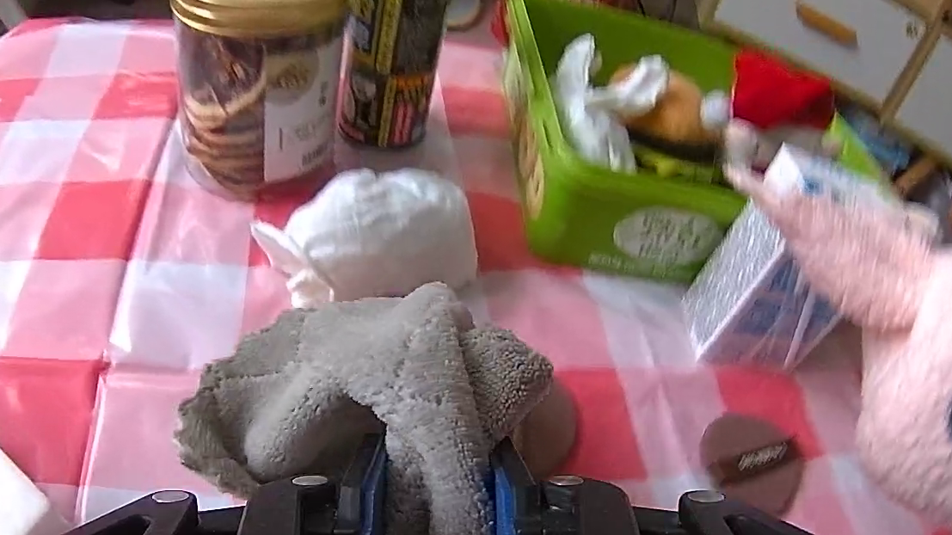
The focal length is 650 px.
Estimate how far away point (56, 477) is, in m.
0.200
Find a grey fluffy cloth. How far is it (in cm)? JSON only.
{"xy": [393, 378], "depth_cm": 13.4}
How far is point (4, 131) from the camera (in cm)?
30.9
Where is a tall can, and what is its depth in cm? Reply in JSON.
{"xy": [402, 25], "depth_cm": 29.3}
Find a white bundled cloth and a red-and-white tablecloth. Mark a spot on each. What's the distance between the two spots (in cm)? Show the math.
White bundled cloth: pixel (384, 240), depth ≈ 25.4 cm
Red-and-white tablecloth: pixel (15, 240), depth ≈ 26.3 cm
Offset across the image ≈ 18.6 cm
Depth offset = 26.3 − 25.4 = 0.9 cm
Total distance = √(offset across the image² + depth offset²) = √(18.6² + 0.9²) = 18.6 cm
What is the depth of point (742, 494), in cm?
24.5
